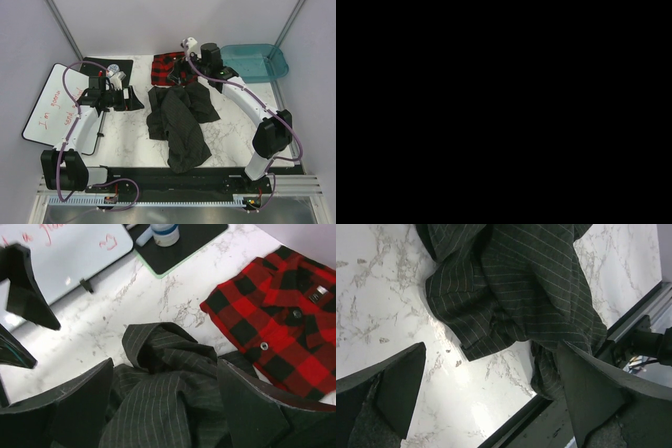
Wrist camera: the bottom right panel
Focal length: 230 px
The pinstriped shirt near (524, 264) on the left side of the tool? no
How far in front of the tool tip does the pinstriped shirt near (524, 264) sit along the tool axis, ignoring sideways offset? 5.2 inches
